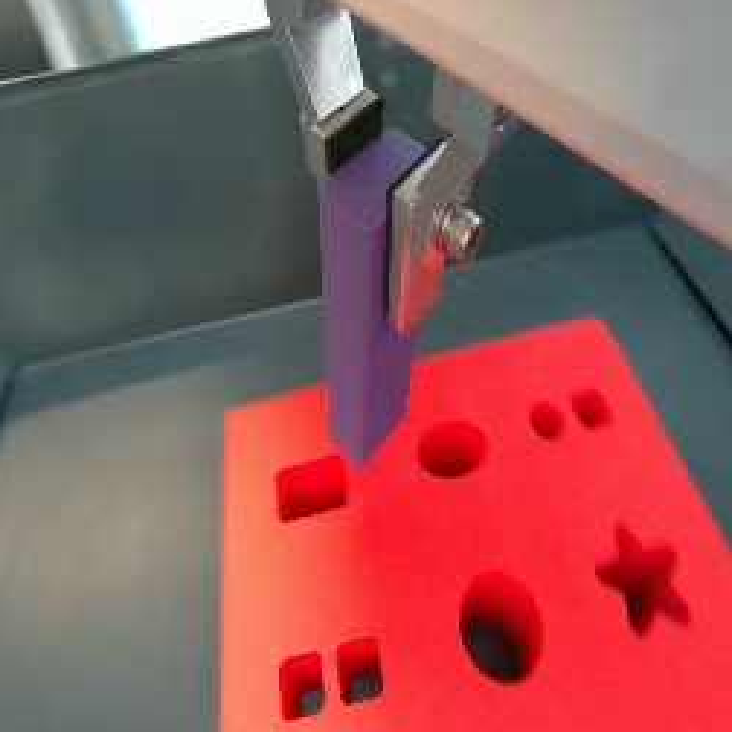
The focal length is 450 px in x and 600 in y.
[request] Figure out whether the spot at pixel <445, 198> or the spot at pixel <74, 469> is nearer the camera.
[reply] spot at pixel <445, 198>
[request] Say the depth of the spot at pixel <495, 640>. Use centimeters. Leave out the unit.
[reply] 22.9
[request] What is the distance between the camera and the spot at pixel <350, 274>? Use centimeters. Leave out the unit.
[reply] 13.9
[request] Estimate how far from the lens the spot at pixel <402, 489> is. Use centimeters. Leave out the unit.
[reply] 22.9
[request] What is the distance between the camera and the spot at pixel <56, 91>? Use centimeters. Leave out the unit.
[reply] 28.2
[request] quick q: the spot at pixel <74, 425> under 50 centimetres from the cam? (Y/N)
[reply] Y
